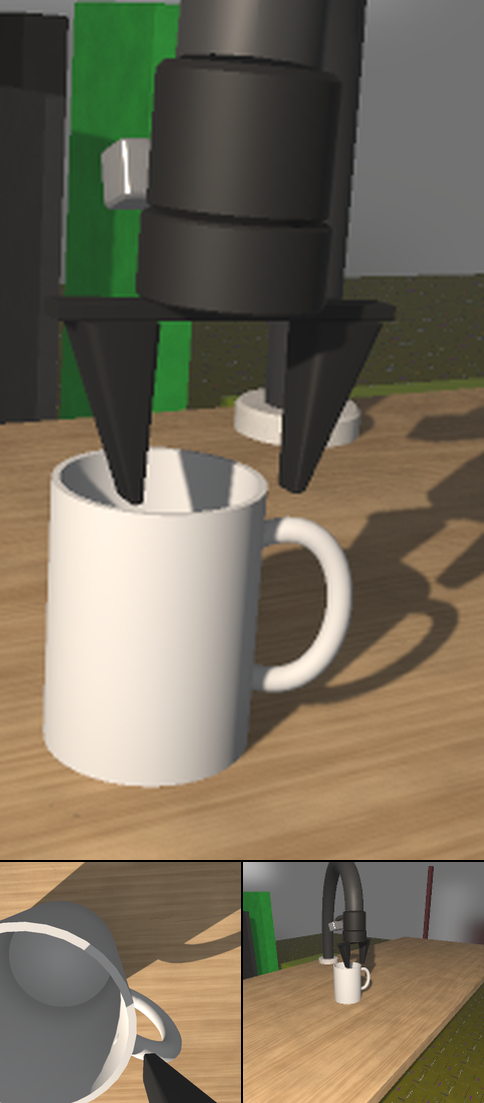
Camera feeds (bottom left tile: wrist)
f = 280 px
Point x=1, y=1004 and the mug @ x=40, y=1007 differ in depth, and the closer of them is point x=1, y=1004.
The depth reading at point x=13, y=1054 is 5.5 inches.
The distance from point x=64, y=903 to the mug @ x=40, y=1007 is 3.0 inches.
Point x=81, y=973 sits 7.9 inches from the camera.
